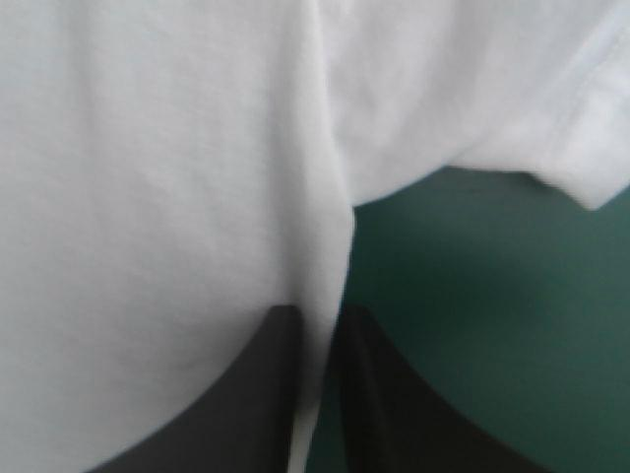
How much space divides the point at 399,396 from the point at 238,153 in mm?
58

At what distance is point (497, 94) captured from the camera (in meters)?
0.095

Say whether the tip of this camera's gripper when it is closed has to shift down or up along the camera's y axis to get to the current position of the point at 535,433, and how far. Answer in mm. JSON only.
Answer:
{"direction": "down", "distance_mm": 23}

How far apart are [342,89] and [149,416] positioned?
0.299ft

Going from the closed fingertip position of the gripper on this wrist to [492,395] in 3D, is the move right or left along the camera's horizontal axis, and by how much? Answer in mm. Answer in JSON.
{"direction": "right", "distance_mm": 43}

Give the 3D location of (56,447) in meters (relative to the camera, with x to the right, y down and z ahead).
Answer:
(-0.066, 0.061, 0.127)

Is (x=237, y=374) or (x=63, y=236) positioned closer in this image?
(x=237, y=374)

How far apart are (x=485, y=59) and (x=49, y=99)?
0.093 meters

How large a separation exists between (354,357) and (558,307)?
55 millimetres

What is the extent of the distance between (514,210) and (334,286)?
45 mm

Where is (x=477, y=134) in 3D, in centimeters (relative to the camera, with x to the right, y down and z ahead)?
(3.3, -1.6, 9.8)

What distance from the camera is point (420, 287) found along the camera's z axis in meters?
0.118

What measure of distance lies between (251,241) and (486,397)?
71mm

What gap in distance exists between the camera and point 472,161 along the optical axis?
0.338 feet

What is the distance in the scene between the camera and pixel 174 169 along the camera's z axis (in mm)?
106

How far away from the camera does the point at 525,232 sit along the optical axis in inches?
4.49

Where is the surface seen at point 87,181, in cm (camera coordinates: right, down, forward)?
(-5.1, -0.7, 11.1)

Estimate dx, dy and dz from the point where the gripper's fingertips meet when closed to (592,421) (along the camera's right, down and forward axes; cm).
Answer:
(6.8, 2.0, 0.0)

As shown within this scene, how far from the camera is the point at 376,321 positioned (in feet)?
0.394

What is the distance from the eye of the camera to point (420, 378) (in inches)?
3.40

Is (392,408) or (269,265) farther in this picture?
(269,265)

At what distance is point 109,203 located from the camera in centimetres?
11.0

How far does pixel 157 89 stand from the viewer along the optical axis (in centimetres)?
10.4

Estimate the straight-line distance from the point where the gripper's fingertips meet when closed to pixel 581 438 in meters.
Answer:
0.070
